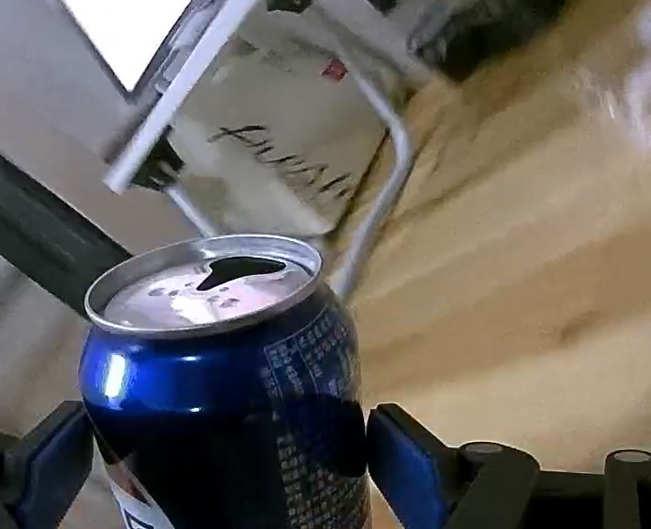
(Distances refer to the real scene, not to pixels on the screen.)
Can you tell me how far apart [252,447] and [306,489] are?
0.047ft

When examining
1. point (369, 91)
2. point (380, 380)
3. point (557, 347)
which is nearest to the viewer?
point (557, 347)

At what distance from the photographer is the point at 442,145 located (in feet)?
1.994

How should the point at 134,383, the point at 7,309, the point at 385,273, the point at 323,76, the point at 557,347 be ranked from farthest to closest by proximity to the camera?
the point at 323,76 → the point at 7,309 → the point at 385,273 → the point at 557,347 → the point at 134,383

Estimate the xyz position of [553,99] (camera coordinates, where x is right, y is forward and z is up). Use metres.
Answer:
(0.166, 0.462, 0.116)

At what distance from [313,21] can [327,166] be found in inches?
7.85

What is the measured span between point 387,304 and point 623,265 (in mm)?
220

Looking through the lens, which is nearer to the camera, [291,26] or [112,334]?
[112,334]

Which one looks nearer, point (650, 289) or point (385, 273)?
point (650, 289)

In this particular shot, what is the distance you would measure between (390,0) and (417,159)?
16.1cm

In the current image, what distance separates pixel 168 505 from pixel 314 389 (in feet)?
0.106

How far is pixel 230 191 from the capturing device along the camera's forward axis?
674mm

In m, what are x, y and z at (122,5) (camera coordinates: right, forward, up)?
(-0.110, 0.347, 0.144)

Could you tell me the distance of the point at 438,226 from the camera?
0.495 m

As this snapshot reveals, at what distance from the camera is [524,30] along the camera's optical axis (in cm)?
57.5

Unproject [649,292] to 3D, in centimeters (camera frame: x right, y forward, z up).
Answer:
(13.5, 25.9, -1.2)

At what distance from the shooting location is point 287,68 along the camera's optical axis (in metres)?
0.788

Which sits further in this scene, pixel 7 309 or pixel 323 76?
pixel 323 76

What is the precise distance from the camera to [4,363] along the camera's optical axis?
0.685m

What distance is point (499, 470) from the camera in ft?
0.295

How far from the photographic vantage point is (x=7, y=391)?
678 mm

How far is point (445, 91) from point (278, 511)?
2.149 ft

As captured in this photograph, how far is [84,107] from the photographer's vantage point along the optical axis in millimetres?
820
